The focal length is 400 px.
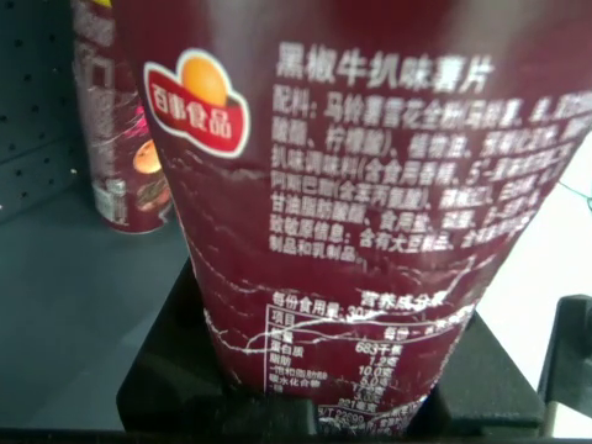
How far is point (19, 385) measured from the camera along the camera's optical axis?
9.69 inches

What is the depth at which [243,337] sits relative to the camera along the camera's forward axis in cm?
6.1

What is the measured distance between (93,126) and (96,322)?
0.14 metres

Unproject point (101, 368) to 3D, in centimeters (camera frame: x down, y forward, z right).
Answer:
(10.0, 26.9, -13.2)

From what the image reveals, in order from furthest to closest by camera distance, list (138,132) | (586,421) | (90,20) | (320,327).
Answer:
1. (586,421)
2. (138,132)
3. (90,20)
4. (320,327)

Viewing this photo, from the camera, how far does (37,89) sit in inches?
11.66

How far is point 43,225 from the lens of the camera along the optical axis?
338 mm

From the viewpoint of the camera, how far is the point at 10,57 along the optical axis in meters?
0.27

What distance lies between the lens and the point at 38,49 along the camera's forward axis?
28.2 centimetres

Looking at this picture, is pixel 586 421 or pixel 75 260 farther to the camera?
pixel 586 421

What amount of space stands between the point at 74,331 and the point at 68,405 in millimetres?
53

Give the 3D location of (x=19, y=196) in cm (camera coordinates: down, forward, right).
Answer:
(-2.1, 32.7, -23.1)

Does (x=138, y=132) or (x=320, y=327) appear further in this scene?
(x=138, y=132)

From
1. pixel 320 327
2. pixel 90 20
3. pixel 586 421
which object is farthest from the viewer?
pixel 586 421

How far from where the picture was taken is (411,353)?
5.9 centimetres

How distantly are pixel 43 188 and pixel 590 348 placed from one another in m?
0.62

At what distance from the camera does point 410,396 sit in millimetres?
67

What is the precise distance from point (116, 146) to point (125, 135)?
0.040 ft

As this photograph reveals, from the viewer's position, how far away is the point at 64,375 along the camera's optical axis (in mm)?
259

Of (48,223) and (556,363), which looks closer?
(48,223)

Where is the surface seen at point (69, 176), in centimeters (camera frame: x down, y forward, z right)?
(-4.2, 36.3, -20.7)

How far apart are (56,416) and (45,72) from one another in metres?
0.24

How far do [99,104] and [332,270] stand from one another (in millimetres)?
271
